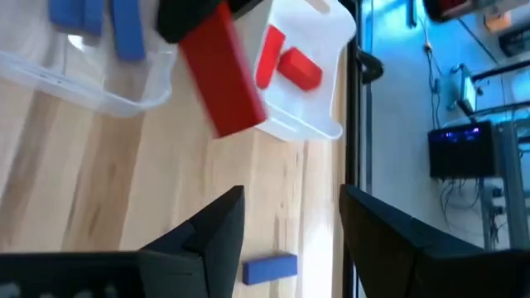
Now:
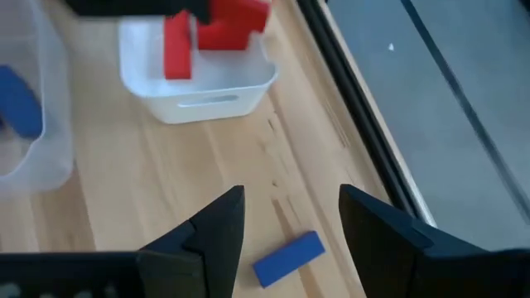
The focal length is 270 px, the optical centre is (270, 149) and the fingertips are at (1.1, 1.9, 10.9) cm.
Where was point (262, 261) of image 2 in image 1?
[253, 264]
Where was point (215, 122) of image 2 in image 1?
[263, 134]
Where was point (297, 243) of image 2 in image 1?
[281, 259]
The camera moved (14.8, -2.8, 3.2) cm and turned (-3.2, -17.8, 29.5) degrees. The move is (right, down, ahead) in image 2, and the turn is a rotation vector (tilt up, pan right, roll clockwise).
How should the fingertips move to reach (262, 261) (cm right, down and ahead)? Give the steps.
In image 1: (253, 264)
Lens distortion: small
Without the rotation = (253, 264) rotated by (3.2, 17.8, -29.5) degrees = (393, 225)
Disparity in x = 393 - 262 = 131 px
Pixels from centre = 393 - 270 = 123 px
Depth = (focal length × move right - pixels from centre × move ahead) / disparity = (270 × 14.8 - 123 × 3.2) / 131 = (3996 - 393.6) / 131 = 3602.4 / 131 = 27.5 cm
Right of the camera = (x - centre x) × depth / focal length = (262 - 270) × 27.5 / 270 = -0.8 cm
Down from the camera = (y - centre y) × depth / focal length = (261 - 149) × 27.5 / 270 = 11.4 cm
Offset = (right, down, depth) - fingertips = (-0.8, 11.4, 27.5) - (1.1, 1.9, 10.9) = (-1.9, 9.5, 16.6) cm
Is that point where the fingertips would close? no
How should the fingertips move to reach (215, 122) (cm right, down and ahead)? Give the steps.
In image 1: (263, 134)
Lens distortion: small
Without the rotation = (263, 134) rotated by (3.2, 17.8, -29.5) degrees = (334, 102)
Disparity in x = 334 - 215 = 119 px
Pixels from centre = 334 - 270 = 64 px
Depth = (focal length × move right - pixels from centre × move ahead) / disparity = (270 × 14.8 - 64 × 3.2) / 119 = (3996 - 204.8) / 119 = 3791.2 / 119 = 31.9 cm
Right of the camera = (x - centre x) × depth / focal length = (215 - 270) × 31.9 / 270 = -6.5 cm
Down from the camera = (y - centre y) × depth / focal length = (122 - 149) × 31.9 / 270 = -3.2 cm
Offset = (right, down, depth) - fingertips = (-6.5, -3.2, 31.9) - (1.1, 1.9, 10.9) = (-7.6, -5.1, 21.0) cm
Is that point where the fingertips would close? no
